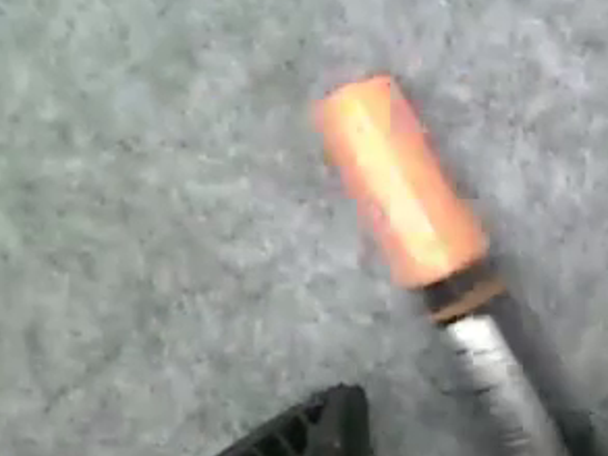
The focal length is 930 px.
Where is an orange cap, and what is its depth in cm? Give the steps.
Location: (430, 235)
Opposite edges: (349, 86), (449, 274)
Size in pixels = sqrt((449 - 349)^2 + (274 - 86)^2) = 213 px
Physical size: about 2.4 cm
Depth = focal length * physical size / size in pixels = 930 * 2.4 / 213 = 10.5 cm
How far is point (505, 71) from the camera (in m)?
0.11
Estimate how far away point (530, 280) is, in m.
0.11
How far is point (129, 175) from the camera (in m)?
0.10
